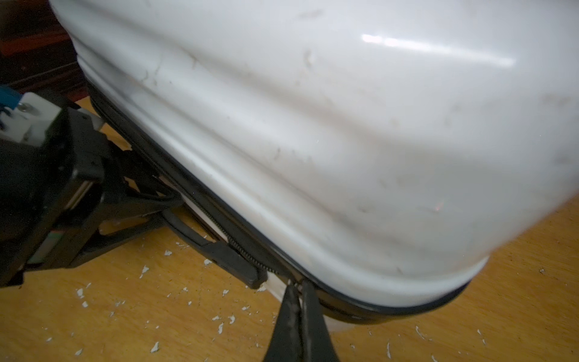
(1) I'd like the distance from the camera to pixel 150,91. Tell me briefly.
Solution: Close to 10.4 cm.
(2) What's the range from the camera to pixel 177,95? Tell me briefly.
Solution: About 8.6 cm from the camera.
(3) Using depth, how far is pixel 85,350 from pixel 382,332? Tell me briefly.
Solution: 28.1 cm or so.
(4) Compute the norm of the vector from pixel 180,131 to pixel 177,95. Tell me briefly.
Solution: Best guess: 2.6 cm.
(5) How far off is pixel 150,91 from pixel 276,254? Tell me briefly.
Solution: Looks like 10.1 cm.
(6) In terms of distance to the camera, which is greater: pixel 180,131 or pixel 382,332? Answer in a sentence.
Solution: Pixel 382,332 is further away.
(7) Estimate depth: pixel 85,350. Answer in a sentence.
Solution: The depth is 18.5 cm.
